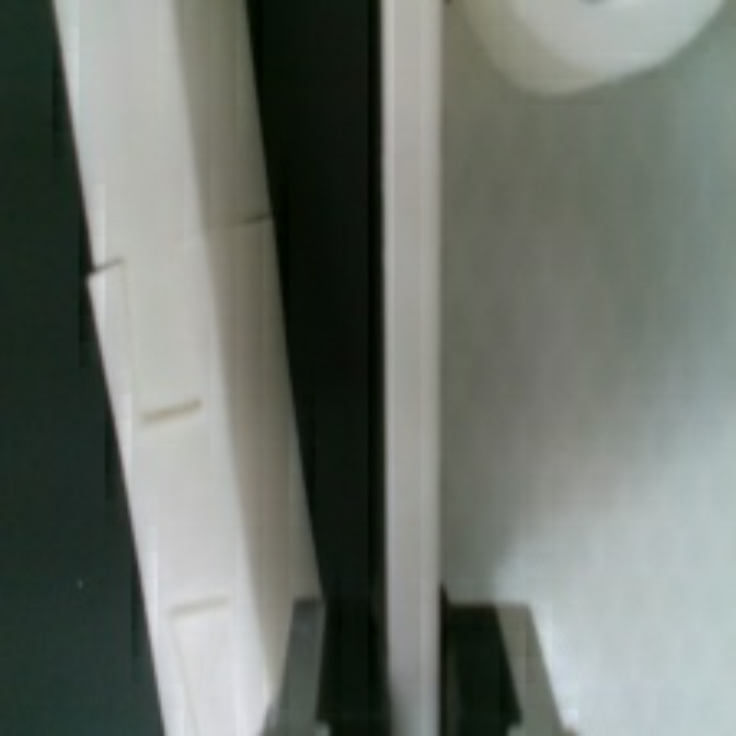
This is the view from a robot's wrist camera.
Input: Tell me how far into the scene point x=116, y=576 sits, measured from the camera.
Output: Approx. 12.9 centimeters
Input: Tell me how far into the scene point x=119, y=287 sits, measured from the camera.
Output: Approx. 8.8 centimeters
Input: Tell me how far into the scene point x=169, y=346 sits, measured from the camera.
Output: Approx. 8.8 centimeters
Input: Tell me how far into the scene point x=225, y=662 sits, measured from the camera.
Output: Approx. 9.3 centimeters
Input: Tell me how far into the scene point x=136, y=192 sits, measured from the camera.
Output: Approx. 8.6 centimeters
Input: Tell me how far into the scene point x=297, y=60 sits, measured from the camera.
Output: Approx. 10.6 centimeters
